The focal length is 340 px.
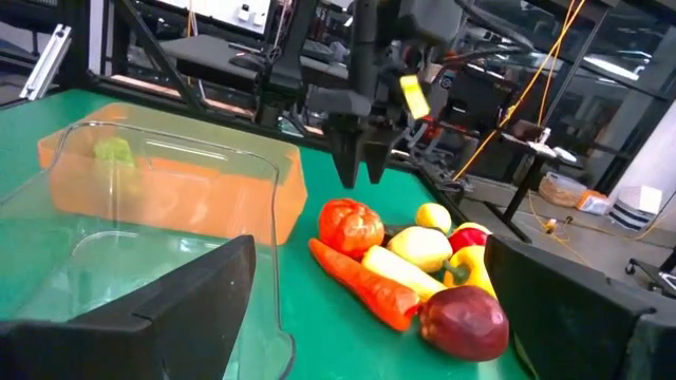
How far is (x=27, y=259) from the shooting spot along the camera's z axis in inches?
10.78

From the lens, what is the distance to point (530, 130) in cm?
291.1

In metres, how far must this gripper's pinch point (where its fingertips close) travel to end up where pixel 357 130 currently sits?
0.24

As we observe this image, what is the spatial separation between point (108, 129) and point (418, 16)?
11.49 inches

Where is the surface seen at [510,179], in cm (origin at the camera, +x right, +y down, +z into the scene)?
(203.0, -14.1, 420.2)

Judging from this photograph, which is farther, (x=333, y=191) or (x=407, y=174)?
(x=407, y=174)

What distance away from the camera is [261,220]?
1.220ft

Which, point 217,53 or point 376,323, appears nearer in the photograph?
point 376,323

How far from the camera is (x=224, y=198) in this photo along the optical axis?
35.1 cm

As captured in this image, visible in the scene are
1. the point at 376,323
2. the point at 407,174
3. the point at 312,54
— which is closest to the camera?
the point at 376,323

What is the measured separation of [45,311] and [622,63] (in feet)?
16.78

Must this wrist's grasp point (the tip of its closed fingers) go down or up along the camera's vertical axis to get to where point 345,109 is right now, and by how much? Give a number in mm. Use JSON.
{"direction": "up", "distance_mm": 93}

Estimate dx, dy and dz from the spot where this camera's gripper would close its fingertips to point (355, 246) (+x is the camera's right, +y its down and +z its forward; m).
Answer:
(0.001, 0.043, 0.274)

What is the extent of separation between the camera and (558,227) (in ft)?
13.10

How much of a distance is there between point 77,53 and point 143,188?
1.558 feet

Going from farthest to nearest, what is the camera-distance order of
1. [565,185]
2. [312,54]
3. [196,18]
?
1. [565,185]
2. [196,18]
3. [312,54]

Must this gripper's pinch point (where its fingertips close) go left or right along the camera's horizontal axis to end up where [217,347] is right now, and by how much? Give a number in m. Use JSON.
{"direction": "left", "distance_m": 0.041}

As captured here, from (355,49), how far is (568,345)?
34.8 centimetres

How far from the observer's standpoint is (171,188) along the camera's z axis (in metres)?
0.34

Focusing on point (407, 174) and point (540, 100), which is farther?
point (540, 100)

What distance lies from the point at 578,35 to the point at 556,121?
945 mm

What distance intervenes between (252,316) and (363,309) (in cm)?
11.2

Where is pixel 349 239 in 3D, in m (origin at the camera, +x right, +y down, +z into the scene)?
(0.004, 0.053, 0.383)

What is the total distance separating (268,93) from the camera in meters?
0.71

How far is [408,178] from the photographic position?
79.1 centimetres

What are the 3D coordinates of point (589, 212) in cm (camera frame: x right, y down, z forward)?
(331.8, 28.9, 461.9)

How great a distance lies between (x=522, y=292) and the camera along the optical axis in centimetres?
8.9
